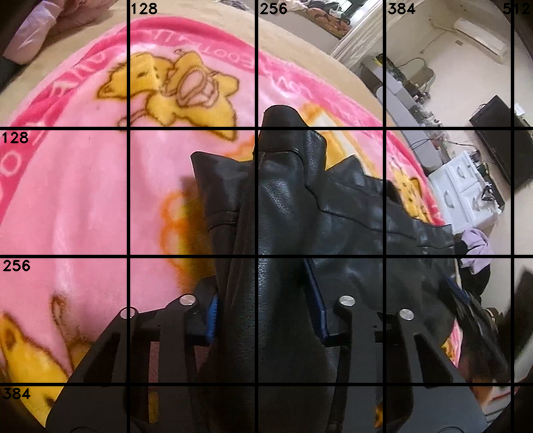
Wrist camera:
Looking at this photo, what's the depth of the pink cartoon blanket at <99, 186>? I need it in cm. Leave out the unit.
11.6

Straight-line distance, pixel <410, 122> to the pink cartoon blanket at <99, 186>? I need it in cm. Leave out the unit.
206.1

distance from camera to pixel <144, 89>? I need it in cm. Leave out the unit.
17.0

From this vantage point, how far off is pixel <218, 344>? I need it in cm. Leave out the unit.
7.6

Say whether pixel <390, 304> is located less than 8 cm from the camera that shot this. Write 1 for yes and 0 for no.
0

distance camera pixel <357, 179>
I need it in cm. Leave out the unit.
24.3

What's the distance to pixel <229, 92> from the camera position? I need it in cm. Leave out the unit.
24.8

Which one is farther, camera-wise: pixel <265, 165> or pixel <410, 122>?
pixel <410, 122>

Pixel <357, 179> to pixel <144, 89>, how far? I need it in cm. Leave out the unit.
28.0

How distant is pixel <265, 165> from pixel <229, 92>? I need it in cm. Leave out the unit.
20.2

